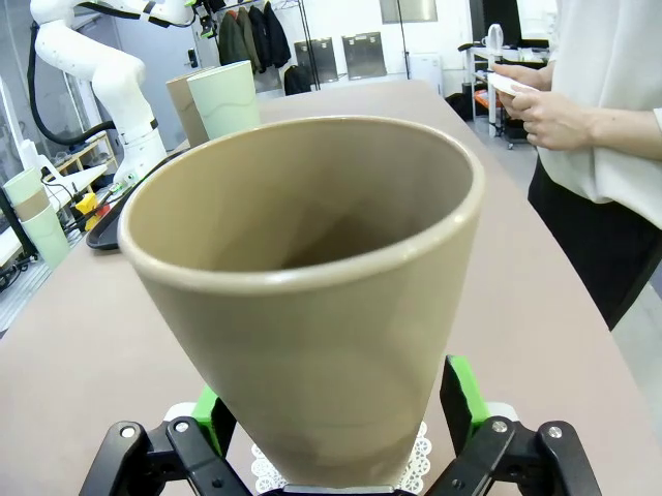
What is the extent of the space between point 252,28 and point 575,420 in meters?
4.203

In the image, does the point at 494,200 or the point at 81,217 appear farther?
the point at 81,217

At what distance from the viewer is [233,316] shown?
5.7 centimetres

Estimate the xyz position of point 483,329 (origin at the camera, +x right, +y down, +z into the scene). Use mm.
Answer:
(102, 46, 236)

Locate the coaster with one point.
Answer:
(416, 466)

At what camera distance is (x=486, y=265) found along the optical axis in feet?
0.942

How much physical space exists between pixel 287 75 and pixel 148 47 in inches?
66.27

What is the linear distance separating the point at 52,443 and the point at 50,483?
3.5 centimetres

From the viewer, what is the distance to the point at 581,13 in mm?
367

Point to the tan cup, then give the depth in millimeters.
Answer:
(311, 300), 55 millimeters

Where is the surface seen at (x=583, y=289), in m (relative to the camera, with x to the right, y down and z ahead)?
(0.194, 0.022, 0.243)

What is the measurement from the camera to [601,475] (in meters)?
0.135

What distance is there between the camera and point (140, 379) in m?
0.246

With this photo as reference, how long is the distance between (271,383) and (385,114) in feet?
2.219

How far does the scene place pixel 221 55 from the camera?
356.4 centimetres

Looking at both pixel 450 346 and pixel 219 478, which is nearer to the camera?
pixel 219 478

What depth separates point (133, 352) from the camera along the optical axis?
270 millimetres

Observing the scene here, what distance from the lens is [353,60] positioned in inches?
148.94
